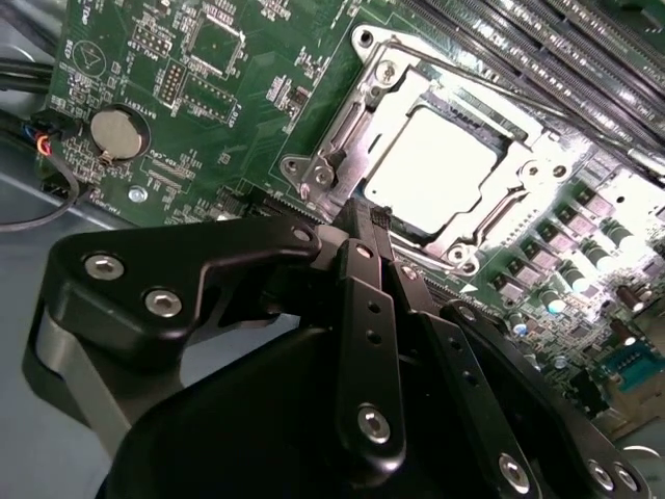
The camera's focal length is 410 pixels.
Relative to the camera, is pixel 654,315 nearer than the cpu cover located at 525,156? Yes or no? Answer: No
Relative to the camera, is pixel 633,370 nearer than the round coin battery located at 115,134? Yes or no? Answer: No
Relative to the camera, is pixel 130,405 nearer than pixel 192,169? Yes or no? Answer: Yes
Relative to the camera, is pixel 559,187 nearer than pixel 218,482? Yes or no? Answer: No
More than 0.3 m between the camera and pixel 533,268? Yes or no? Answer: No
